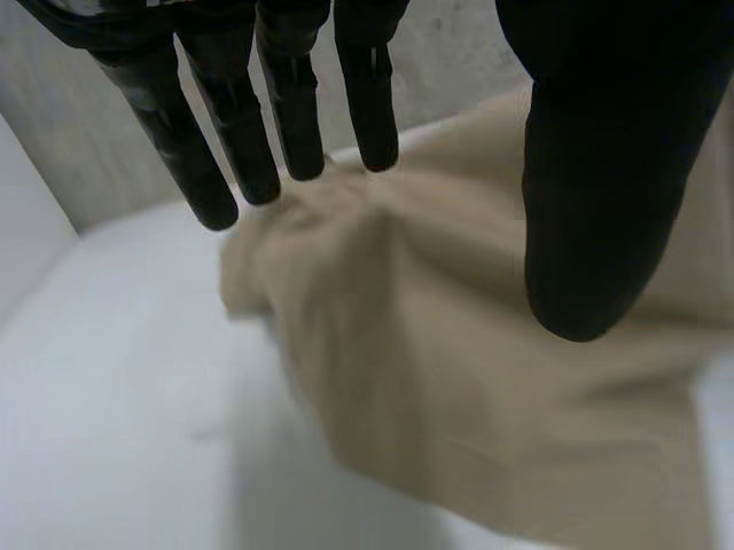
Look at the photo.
Prompt: Point (69, 99) closer than 30 cm to the lens? (yes/no)
Response: no

Prompt: How far is point (34, 149) from where the picture was taken, in cm?
Response: 68.0

Prompt: What's the range from the camera to point (334, 142), in cm?
Response: 77.5

Prompt: Range to point (138, 181), in cm?
Response: 73.4

Prompt: Along the viewing direction, how far away is point (142, 183), in cm?
Response: 73.6

Prompt: Need depth of point (494, 22) from the camera. (Unit: cm)
Response: 74.5

